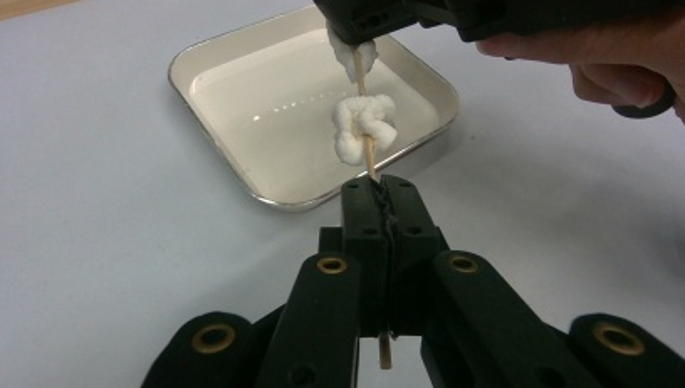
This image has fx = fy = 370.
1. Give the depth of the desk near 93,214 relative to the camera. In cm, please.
19.5 centimetres.
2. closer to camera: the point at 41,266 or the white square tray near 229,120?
The point at 41,266.
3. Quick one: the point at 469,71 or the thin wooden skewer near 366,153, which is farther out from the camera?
The point at 469,71.
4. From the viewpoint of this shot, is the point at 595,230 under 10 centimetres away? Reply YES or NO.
NO.
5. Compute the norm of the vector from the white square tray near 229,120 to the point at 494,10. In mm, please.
172 millimetres.
